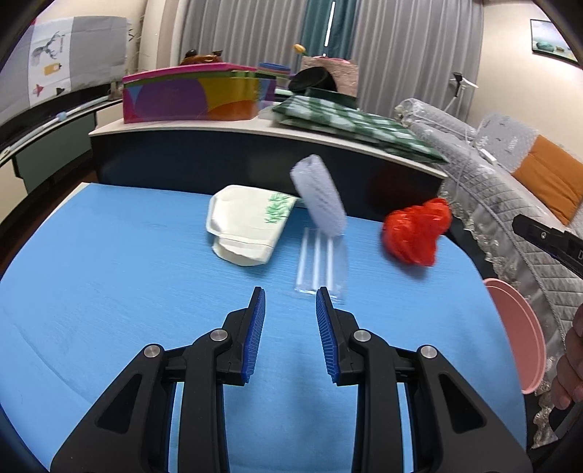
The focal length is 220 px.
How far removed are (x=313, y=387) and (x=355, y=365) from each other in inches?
3.76

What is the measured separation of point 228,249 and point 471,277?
0.330m

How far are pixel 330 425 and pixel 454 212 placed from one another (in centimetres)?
102.4

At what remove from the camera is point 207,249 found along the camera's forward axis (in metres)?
0.225

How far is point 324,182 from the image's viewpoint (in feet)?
0.714

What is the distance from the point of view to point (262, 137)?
252 millimetres

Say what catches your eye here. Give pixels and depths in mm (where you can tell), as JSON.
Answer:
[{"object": "colourful box", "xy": [193, 94], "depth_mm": 245}, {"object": "tilted clear bumpy plastic cup", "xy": [320, 200]}, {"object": "crumpled red plastic bag", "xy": [415, 233], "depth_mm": 219}, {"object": "pink bin", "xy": [517, 334]}, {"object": "blue table", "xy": [109, 291], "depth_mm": 159}]

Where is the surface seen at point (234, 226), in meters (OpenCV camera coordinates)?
(-0.057, -0.011, 0.215)

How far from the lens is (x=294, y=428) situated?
4.35 inches

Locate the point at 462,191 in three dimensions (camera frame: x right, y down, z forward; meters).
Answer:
(0.748, -0.200, 0.763)

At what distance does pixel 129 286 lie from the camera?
0.557 feet

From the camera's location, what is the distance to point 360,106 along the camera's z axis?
68.75 inches

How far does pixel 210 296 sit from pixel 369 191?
9.10 inches

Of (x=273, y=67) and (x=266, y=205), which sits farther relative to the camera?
(x=273, y=67)

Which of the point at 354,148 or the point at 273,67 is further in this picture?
the point at 273,67

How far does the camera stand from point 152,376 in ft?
0.168

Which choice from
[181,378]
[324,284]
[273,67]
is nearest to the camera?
[181,378]

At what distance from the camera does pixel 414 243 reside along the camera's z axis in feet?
0.731
